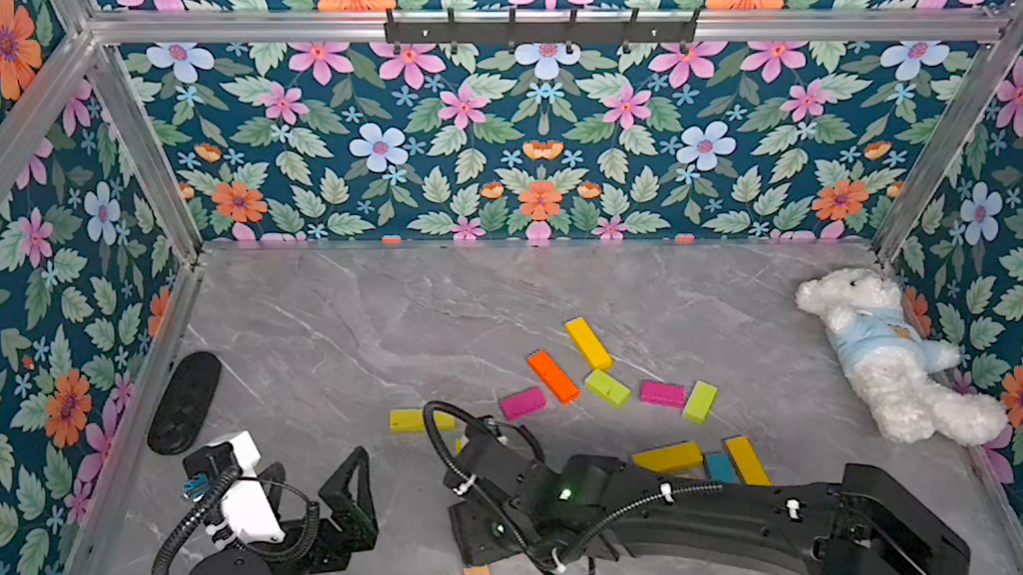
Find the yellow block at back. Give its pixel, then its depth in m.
(585, 339), 1.093 m
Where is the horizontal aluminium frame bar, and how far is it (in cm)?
(100, 26), 94.7 cm
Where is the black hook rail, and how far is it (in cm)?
(634, 31), 93.3 cm
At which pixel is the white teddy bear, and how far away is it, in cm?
(871, 329), 99.2 cm
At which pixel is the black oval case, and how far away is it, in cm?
(187, 397), 100.8 cm
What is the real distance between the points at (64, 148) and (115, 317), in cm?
25.1
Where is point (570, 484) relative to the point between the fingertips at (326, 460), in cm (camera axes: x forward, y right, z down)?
-5.6, 22.1, 0.9
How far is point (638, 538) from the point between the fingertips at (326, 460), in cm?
29.4
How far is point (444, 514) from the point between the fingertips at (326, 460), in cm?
29.7
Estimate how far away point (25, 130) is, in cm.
81.1
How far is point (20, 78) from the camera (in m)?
0.852
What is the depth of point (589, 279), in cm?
119.2
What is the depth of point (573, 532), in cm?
59.2
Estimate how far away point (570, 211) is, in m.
1.217
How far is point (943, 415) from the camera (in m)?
0.936
